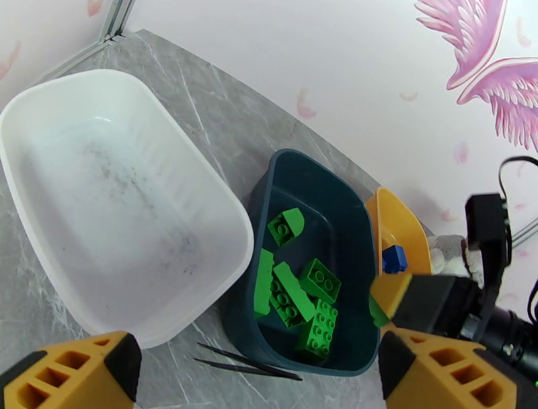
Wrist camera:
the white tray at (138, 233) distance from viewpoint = 24.0 cm
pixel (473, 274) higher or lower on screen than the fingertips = higher
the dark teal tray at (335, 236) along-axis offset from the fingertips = 27.1 cm
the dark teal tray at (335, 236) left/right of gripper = right
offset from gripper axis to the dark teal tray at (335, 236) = right by 10.2 cm, down by 12.6 cm
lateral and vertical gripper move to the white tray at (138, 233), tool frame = left by 11.4 cm, down by 4.4 cm
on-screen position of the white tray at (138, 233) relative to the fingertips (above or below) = above
